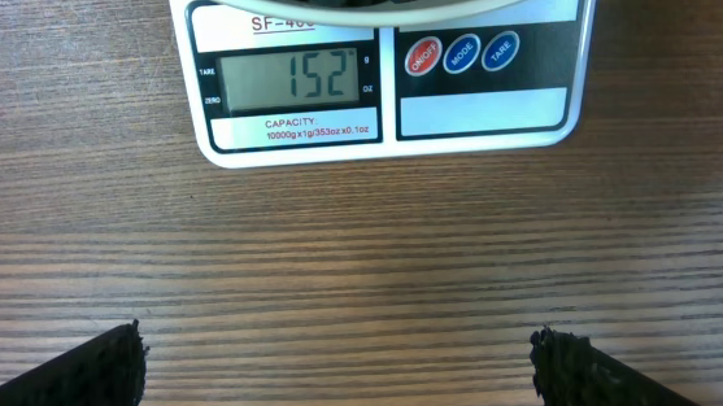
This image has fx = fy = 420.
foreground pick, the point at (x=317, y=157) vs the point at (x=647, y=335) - The point at (x=317, y=157)
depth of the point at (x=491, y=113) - 16.7 cm
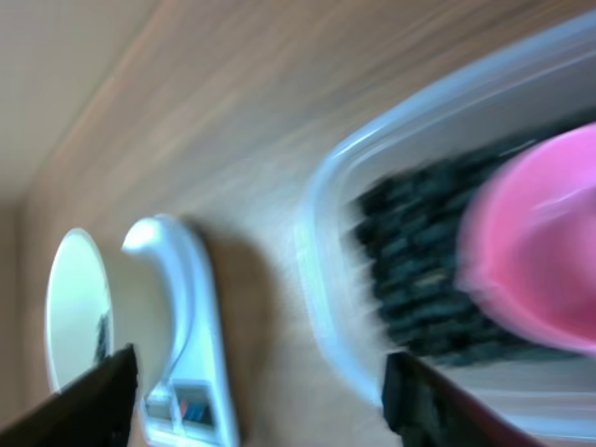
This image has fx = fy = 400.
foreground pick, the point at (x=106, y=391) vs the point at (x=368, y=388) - The point at (x=106, y=391)
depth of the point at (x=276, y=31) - 31.6 cm
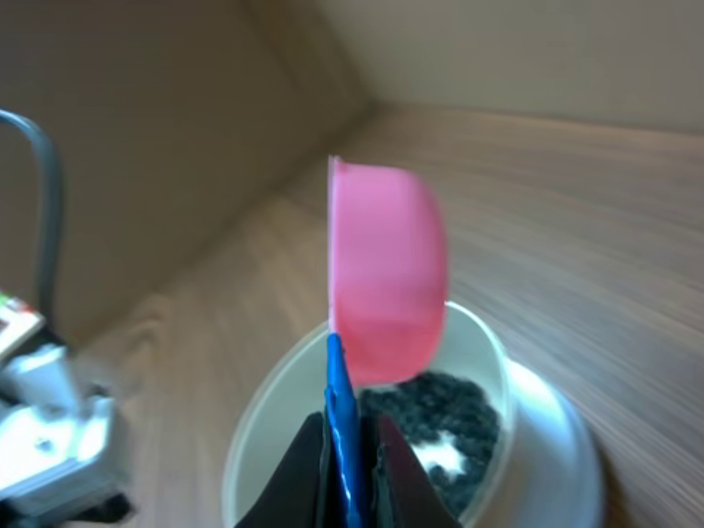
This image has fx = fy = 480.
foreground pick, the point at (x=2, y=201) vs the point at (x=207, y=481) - The point at (x=207, y=481)
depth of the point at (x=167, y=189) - 88.7 cm
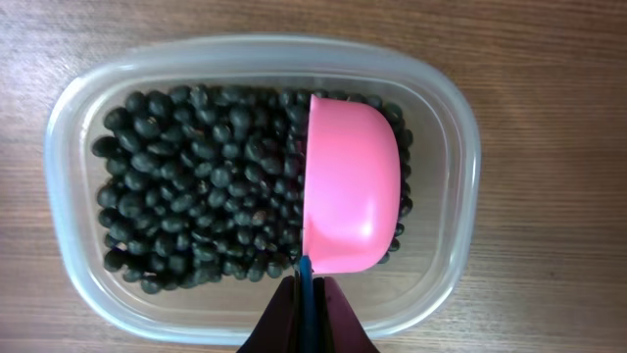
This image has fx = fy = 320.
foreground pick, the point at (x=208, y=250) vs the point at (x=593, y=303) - The point at (x=208, y=250)
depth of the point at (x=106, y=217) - 12.9 cm
